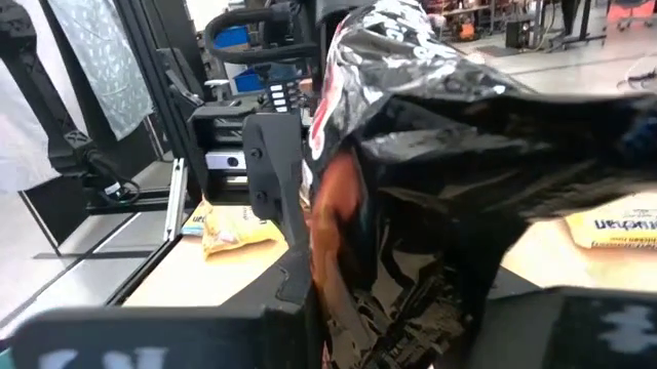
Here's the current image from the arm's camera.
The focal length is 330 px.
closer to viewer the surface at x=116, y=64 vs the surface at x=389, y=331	the surface at x=389, y=331
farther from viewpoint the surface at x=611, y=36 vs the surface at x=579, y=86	the surface at x=611, y=36
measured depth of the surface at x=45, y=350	4 centimeters
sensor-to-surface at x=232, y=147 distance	19 centimeters
